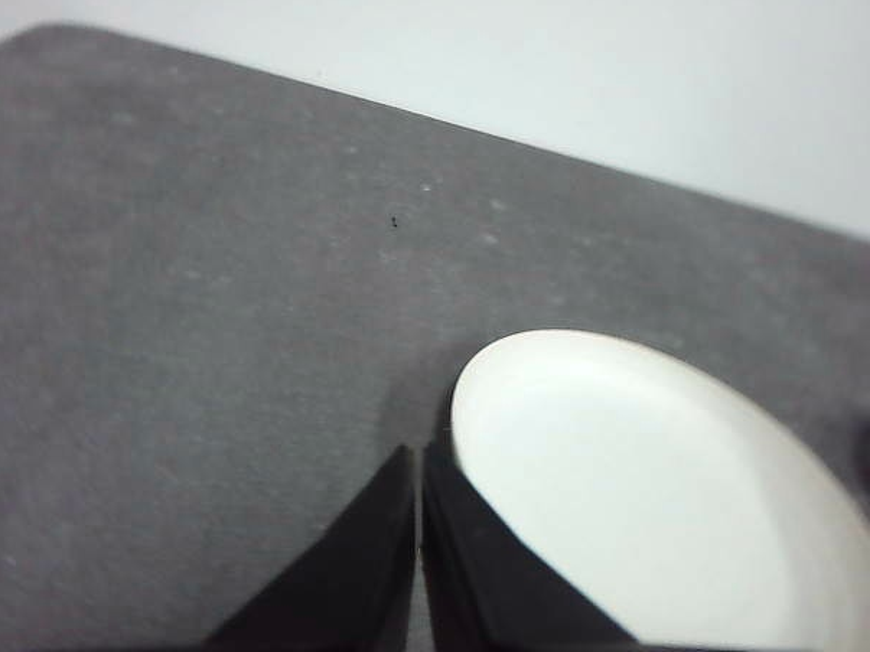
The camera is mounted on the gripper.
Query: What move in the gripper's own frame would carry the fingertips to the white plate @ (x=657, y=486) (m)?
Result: right: 0.114, down: 0.122 and forward: 0.163
